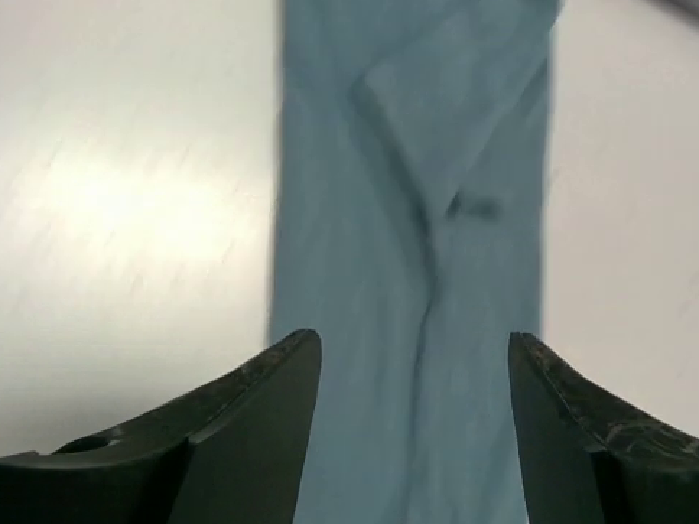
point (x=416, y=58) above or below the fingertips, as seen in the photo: above
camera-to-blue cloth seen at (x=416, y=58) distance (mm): 436
